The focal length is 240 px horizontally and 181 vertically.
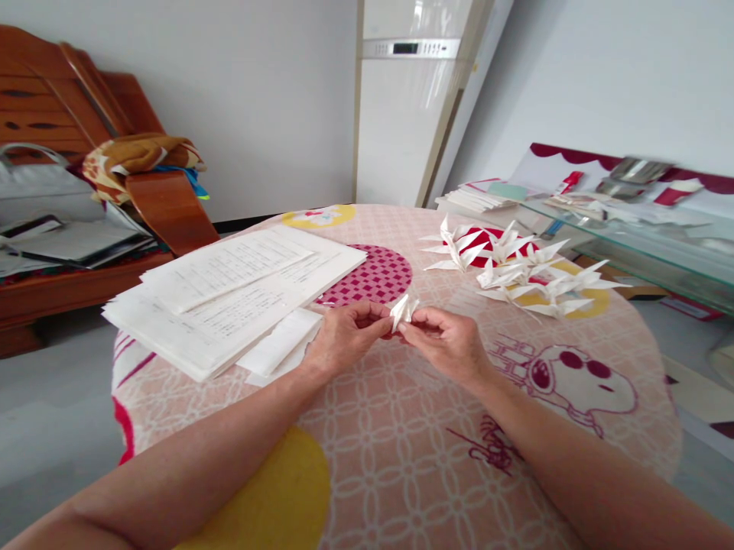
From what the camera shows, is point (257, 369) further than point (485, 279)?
No

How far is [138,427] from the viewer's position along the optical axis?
0.808 ft

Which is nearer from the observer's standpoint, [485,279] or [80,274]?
[485,279]

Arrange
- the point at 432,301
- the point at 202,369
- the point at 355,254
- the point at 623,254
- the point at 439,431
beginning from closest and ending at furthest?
the point at 439,431 < the point at 202,369 < the point at 432,301 < the point at 355,254 < the point at 623,254

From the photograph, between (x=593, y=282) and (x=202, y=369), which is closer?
(x=202, y=369)

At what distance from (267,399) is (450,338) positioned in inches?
7.71

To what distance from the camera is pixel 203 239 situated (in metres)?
0.744

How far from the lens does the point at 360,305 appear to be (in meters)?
0.281

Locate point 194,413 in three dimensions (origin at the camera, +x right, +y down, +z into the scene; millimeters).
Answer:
(-191, 205, 257)

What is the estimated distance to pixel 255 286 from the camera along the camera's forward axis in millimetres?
411

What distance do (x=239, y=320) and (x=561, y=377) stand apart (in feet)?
1.501

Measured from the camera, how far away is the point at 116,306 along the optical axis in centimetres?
37.4

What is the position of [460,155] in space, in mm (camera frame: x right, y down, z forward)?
(505, -844, 1330)

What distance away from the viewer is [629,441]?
0.254 m

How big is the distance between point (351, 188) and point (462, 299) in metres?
1.278

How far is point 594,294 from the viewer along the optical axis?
454 millimetres

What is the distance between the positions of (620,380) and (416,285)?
0.322m

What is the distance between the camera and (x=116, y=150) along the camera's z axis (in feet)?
2.319

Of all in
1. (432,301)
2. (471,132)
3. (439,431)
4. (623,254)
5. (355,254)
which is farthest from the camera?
(471,132)

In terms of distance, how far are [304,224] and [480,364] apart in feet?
1.843

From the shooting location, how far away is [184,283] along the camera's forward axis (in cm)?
40.9

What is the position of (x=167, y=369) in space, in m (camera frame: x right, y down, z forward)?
(-0.252, 0.158, 0.297)

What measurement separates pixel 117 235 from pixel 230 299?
0.695 m
